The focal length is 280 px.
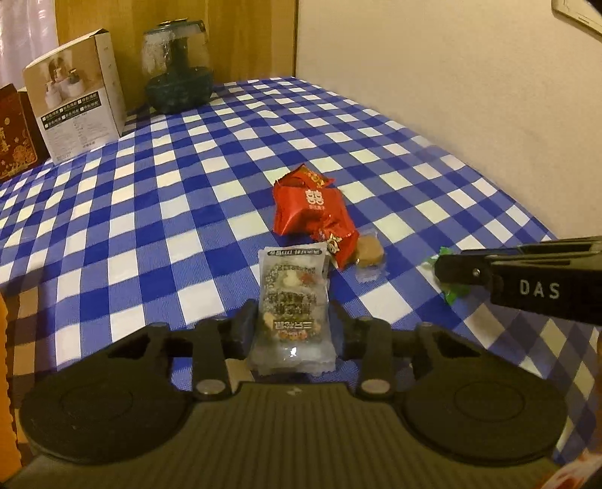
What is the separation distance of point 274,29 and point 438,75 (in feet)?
1.283

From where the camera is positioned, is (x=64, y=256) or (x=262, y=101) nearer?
(x=64, y=256)

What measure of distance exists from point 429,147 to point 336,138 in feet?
0.431

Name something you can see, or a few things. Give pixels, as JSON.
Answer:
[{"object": "clear packet", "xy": [292, 301]}]

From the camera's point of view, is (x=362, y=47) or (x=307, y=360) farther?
(x=362, y=47)

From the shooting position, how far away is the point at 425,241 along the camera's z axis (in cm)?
21.7

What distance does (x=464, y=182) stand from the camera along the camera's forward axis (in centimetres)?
28.6

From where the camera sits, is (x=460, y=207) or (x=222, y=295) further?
(x=460, y=207)

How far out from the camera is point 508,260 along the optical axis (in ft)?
0.326

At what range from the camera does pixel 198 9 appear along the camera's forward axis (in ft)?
1.279

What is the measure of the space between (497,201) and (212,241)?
30.9 centimetres

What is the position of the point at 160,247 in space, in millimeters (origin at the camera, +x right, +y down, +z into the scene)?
(-107, 8, 208)

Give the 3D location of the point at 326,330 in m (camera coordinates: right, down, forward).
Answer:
(0.017, 0.047, 0.138)

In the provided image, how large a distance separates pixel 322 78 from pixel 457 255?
0.513m

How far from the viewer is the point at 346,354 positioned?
9.5 centimetres

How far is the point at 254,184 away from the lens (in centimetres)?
26.9

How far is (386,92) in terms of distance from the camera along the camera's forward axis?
1.306 ft

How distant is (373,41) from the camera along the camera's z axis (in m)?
0.369
